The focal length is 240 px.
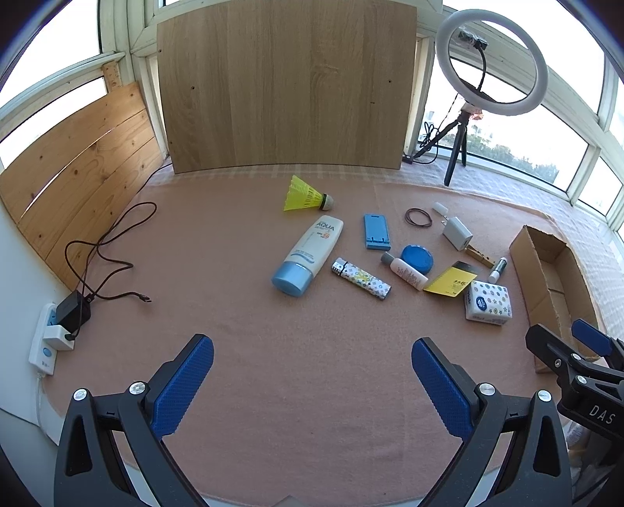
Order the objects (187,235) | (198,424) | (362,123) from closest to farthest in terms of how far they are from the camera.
1. (198,424)
2. (187,235)
3. (362,123)

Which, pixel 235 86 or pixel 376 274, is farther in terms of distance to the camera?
pixel 235 86

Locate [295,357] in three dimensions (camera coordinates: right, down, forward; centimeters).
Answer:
(-1.9, 10.0, 25.0)

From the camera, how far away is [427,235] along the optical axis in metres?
0.370

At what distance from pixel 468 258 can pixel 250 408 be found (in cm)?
38.5

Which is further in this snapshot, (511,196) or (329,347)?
(511,196)

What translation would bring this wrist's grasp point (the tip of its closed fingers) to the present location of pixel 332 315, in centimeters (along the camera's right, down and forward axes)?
(2.3, 2.4, 15.2)

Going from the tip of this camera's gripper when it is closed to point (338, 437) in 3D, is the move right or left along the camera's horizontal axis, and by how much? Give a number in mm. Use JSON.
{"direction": "right", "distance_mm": 26}

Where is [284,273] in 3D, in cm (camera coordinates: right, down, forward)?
(-3.4, 0.9, 28.6)

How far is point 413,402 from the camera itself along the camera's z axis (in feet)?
0.706

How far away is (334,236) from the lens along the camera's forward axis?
1.093 ft

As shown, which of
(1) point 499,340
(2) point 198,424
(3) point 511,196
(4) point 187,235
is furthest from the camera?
(3) point 511,196

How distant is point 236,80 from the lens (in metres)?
0.365

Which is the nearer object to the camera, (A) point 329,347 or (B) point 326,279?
(A) point 329,347

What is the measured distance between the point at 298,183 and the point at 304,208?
0.166ft

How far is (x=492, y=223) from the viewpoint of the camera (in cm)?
40.4

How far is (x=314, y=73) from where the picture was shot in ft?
1.189

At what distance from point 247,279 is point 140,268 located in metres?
0.195

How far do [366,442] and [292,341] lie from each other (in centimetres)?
14.1

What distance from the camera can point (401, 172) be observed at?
504 millimetres

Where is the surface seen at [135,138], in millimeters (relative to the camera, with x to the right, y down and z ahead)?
(-442, -318, 411)

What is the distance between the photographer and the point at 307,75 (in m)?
0.367

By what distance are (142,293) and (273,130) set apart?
15.88 inches

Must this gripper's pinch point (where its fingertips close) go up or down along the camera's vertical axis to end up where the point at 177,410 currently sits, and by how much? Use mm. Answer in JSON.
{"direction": "down", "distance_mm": 17}

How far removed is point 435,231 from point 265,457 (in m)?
0.411

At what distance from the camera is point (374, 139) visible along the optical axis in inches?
18.15

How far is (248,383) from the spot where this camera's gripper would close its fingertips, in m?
0.151
